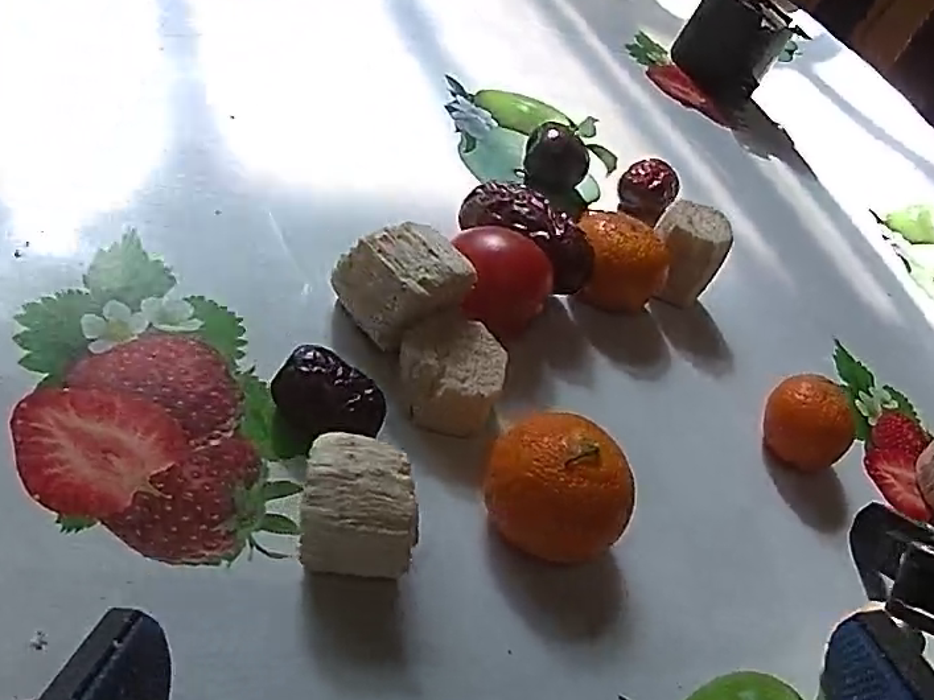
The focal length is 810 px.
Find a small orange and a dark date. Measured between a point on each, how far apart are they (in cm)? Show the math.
Small orange: pixel (810, 420), depth ≈ 23.9 cm
Dark date: pixel (328, 394), depth ≈ 18.0 cm
Gap in the image plane ≈ 13.5 cm
Depth gap = 23.9 - 18.0 = 5.9 cm
Straight-line distance = √(gap in the image plane² + depth gap²) = √(13.5² + 5.9²) = 14.7 cm
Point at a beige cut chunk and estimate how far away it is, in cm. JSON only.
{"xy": [361, 506], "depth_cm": 15.3}
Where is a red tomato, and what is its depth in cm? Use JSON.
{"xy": [503, 279], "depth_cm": 22.0}
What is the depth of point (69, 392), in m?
0.167
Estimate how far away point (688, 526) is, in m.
0.219
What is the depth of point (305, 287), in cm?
21.7
